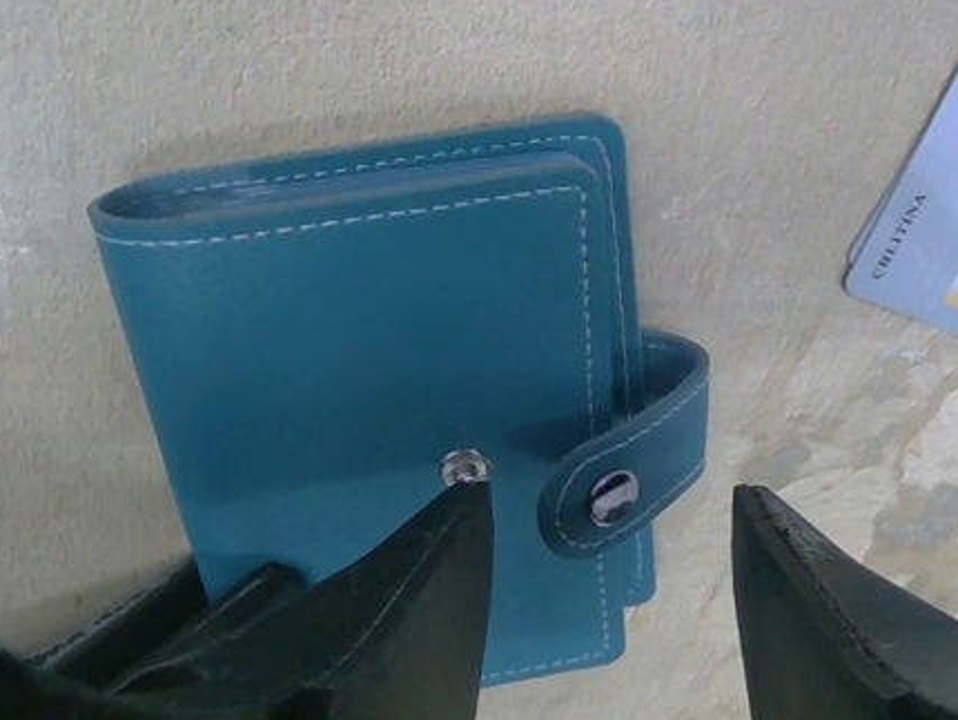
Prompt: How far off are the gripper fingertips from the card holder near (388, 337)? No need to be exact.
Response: 4 cm

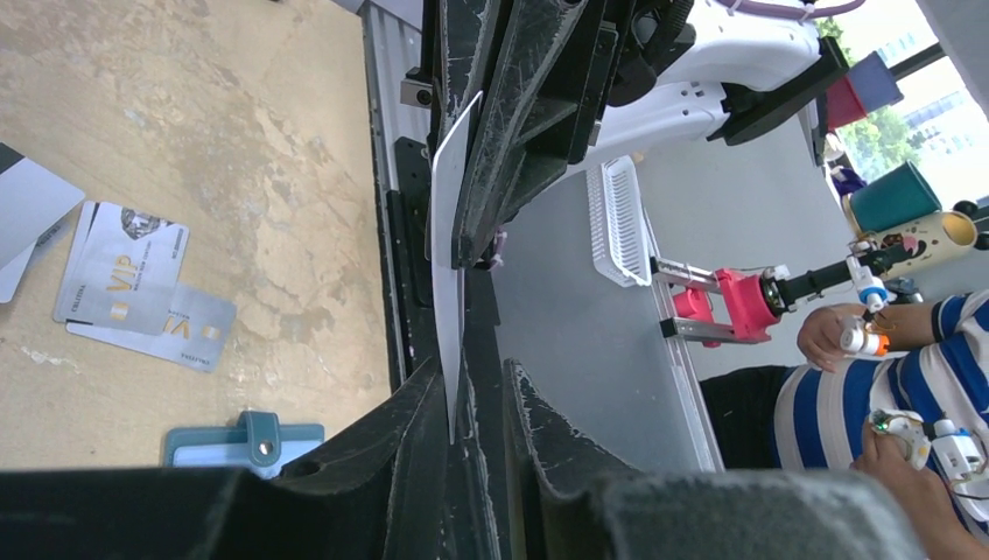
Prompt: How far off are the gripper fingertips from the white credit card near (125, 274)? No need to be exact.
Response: 30 cm

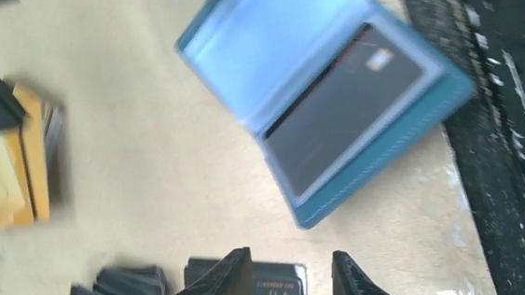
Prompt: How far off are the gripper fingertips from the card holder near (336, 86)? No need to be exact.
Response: 10 cm

